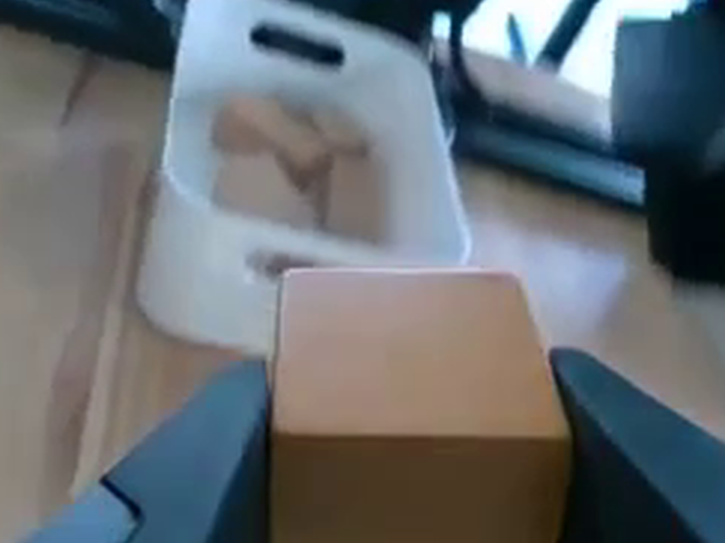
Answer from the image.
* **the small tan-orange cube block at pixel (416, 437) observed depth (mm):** 91
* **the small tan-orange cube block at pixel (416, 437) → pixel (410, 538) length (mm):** 12
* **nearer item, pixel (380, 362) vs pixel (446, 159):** pixel (380, 362)
